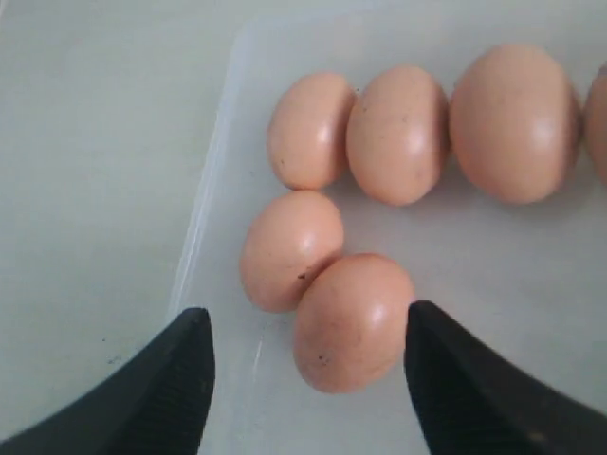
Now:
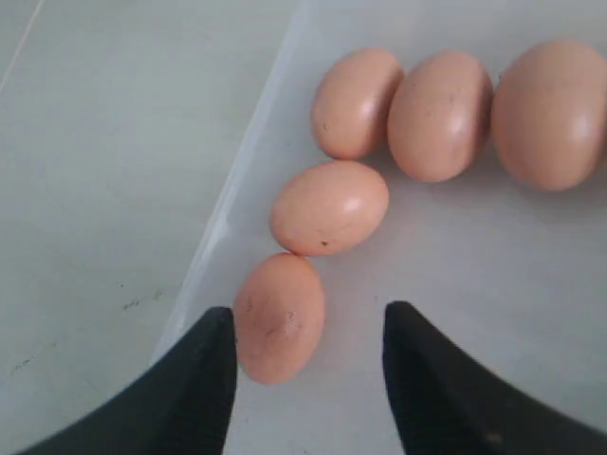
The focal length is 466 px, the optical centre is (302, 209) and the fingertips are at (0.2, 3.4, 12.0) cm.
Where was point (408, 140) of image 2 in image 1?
[369, 166]
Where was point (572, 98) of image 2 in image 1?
[529, 105]
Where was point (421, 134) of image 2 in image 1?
[380, 158]
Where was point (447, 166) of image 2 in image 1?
[413, 187]
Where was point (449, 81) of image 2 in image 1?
[399, 100]
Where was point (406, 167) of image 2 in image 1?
[372, 192]
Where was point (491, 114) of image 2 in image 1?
[450, 128]
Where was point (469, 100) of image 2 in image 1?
[424, 117]
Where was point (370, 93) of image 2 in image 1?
[323, 121]
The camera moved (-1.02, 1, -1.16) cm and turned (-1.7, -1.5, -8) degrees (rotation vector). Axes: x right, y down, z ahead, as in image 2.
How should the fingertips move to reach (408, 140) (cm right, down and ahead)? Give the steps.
Same point in image 1: (369, 166)
Lens distortion: small
Without the rotation = (369, 166) rotated by (1.7, 1.5, 8) degrees = (388, 163)
Disparity in y = 163 − 140 = 23 px
Pixels from centre = 163 − 209 = -46 px
Depth = (focal length × move down − pixels from centre × move ahead) / disparity = (466 × 1 − (-46) × (-1.16)) / 23 = (466 − 53.36) / 23 = 412.64 / 23 = 17.9 cm
Right of the camera = (x − centre x) × depth / focal length = (408 − 302) × 17.9 / 466 = 4.1 cm
Down from the camera = (y − centre y) × depth / focal length = (140 − 209) × 17.9 / 466 = -2.7 cm
From the fingertips = (right, down, depth) − fingertips = (4.1, -2.7, 17.9) − (0.2, 3.4, 12.0) = (3.9, -6.1, 5.9) cm
Between the fingers? no
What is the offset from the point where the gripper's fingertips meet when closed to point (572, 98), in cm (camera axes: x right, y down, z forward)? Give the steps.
Same point in image 1: (529, 105)
Lens distortion: small
Without the rotation = (529, 105) rotated by (1.7, 1.5, 8) degrees = (559, 123)
Disparity in y = 123 − 98 = 25 px
Pixels from centre = 123 − 209 = -86 px
Depth = (focal length × move down − pixels from centre × move ahead) / disparity = (466 × 1 − (-86) × (-1.16)) / 25 = (466 − 99.76) / 25 = 366.24 / 25 = 14.6 cm
Right of the camera ≈ 8.3 cm
Down from the camera ≈ -3.4 cm
From the fingertips = (right, down, depth) − fingertips = (8.3, -3.4, 14.6) − (0.2, 3.4, 12.0) = (8.1, -6.8, 2.6) cm
Between the fingers? no
